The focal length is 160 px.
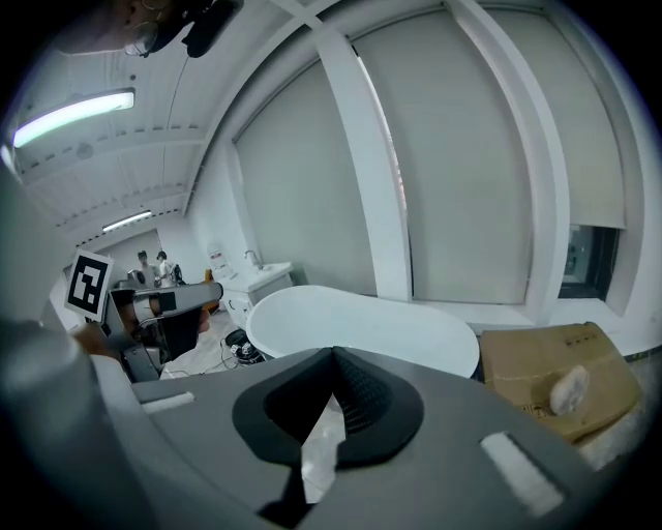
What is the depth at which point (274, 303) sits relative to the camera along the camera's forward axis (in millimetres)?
1180

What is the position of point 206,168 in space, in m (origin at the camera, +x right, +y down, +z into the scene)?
(-2.185, -1.753, 2.039)

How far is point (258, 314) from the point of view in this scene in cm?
102.0

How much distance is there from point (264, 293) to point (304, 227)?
71.5cm

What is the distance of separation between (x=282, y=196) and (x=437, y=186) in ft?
4.41

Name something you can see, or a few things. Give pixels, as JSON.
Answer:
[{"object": "cardboard box", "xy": [559, 378]}]

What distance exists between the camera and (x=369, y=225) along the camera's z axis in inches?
36.59

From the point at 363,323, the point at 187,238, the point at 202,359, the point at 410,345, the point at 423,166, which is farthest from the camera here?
the point at 187,238

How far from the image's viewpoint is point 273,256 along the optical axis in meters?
1.90

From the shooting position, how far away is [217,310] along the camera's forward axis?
291.9 cm

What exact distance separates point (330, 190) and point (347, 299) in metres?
0.87

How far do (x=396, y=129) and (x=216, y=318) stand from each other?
3.78 metres

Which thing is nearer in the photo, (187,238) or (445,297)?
(445,297)

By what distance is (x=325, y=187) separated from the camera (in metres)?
1.18

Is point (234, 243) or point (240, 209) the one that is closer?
point (240, 209)

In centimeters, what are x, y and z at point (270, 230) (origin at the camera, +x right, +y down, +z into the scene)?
(-71.5, -44.6, 176.5)

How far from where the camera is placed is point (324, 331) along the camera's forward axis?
124.3 cm

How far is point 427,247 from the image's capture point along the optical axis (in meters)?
0.93
